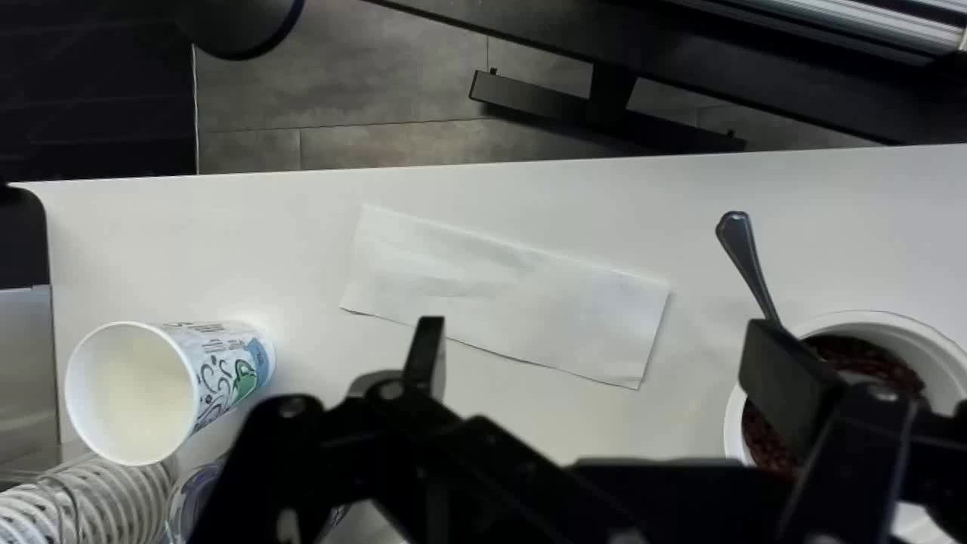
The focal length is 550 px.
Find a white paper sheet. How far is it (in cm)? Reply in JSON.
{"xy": [514, 297], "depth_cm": 40.3}
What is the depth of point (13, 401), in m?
0.444
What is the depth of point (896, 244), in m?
0.362
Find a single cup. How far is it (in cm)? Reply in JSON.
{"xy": [169, 388], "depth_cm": 40.3}
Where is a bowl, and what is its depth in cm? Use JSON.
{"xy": [933, 362], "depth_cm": 32.4}
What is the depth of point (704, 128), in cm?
113.4
